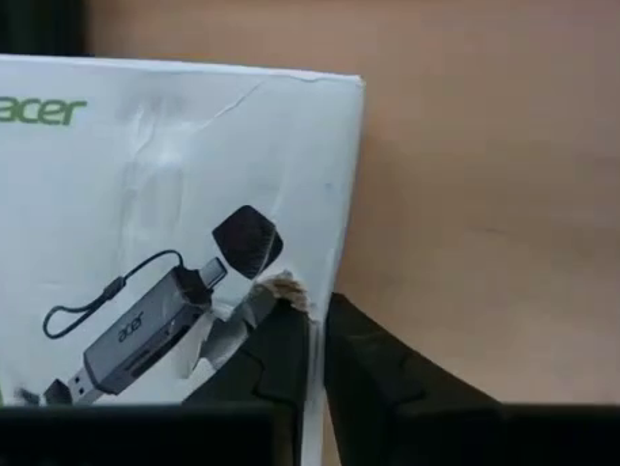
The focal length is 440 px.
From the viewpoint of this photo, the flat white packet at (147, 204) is 3.9 inches away.
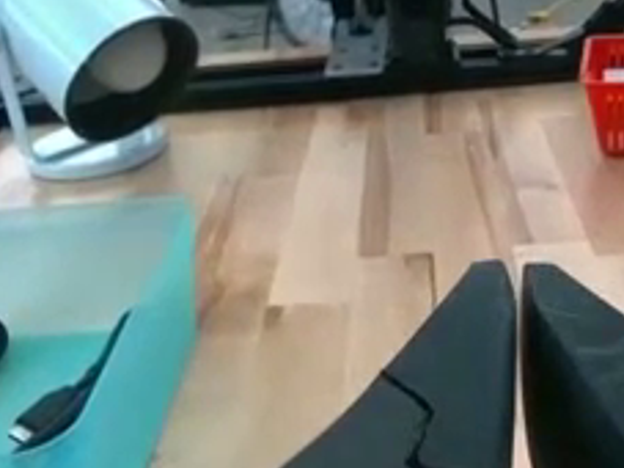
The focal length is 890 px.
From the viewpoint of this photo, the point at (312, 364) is 19.2 inches away.
